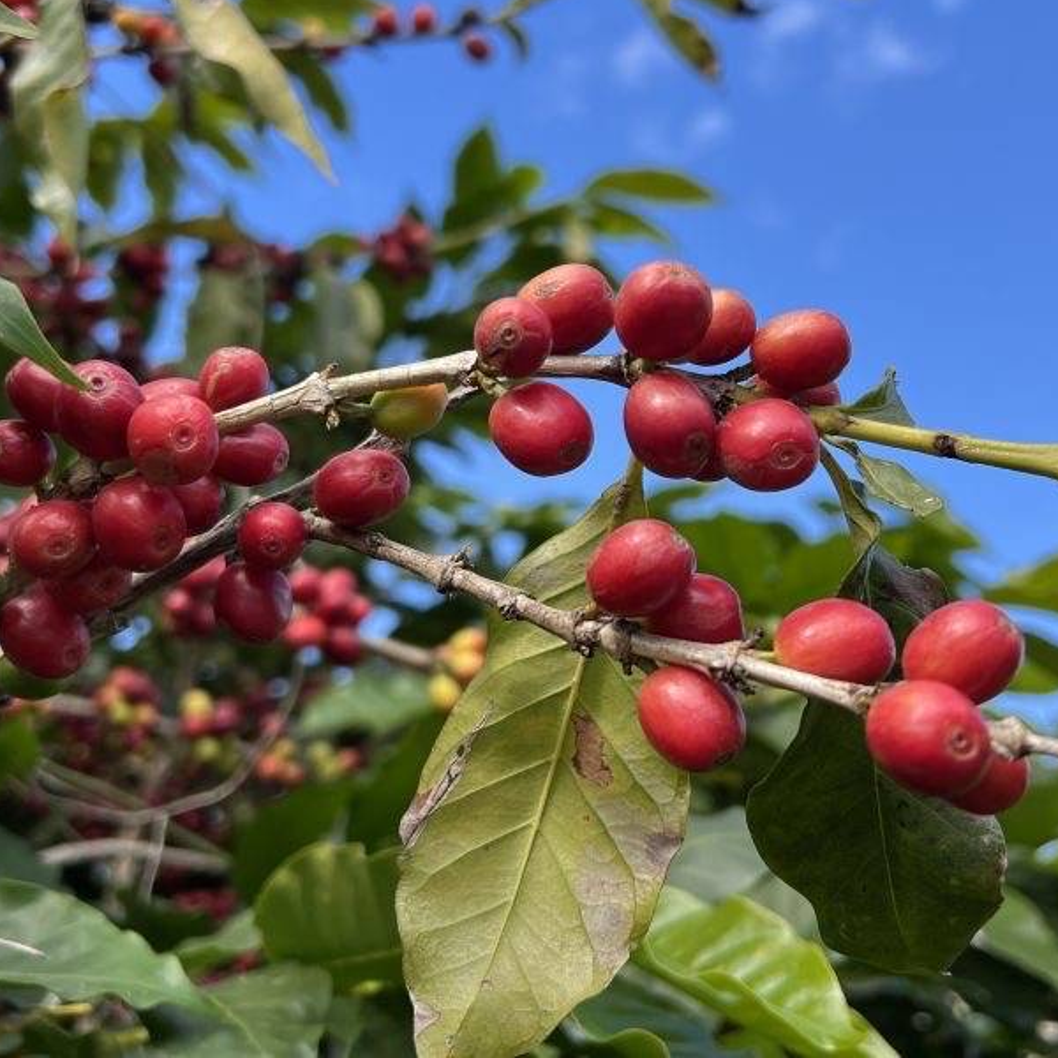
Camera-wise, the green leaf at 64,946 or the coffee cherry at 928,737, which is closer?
The coffee cherry
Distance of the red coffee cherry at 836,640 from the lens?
0.260 meters
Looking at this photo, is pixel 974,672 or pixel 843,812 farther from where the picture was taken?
Pixel 843,812
